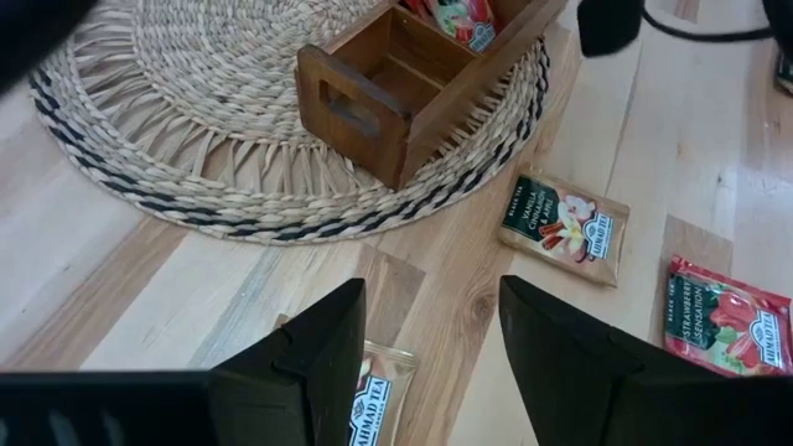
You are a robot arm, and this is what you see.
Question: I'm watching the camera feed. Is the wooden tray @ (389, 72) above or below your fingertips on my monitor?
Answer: Above

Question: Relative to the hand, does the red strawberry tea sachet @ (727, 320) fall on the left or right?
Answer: Right

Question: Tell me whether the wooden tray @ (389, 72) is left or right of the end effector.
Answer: Left

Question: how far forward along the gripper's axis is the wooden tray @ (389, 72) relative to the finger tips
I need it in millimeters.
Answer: Approximately 199 millimeters

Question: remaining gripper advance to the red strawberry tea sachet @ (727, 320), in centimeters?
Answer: Approximately 10.6 centimeters

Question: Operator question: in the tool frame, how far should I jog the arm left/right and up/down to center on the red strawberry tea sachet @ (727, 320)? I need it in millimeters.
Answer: Right by 184 millimeters / down by 77 millimeters

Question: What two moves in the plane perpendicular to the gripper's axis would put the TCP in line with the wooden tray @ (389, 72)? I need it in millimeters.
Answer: Left by 17 millimeters / up by 61 millimeters

